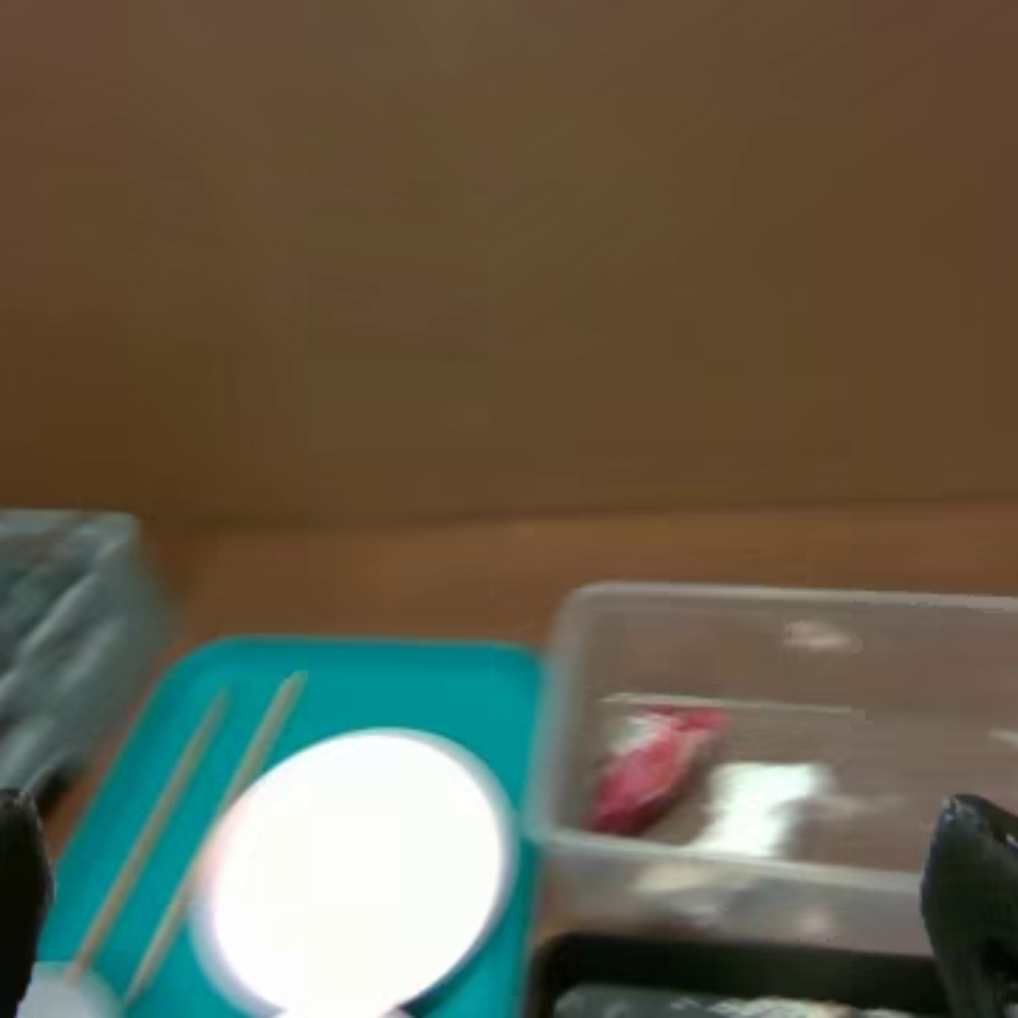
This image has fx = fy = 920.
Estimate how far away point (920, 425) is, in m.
0.706
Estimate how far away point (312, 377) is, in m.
0.743
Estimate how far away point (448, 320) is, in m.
0.696
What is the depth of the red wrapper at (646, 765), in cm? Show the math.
Actual size ≈ 5.0 cm
Edges: (614, 751), (688, 785)
Size in pixels = √((688 - 614)² + (785 - 751)²) = 81 px
Distance from the camera = focal length · actual size / size in pixels = 920 · 5.0 / 81 = 56.8 cm
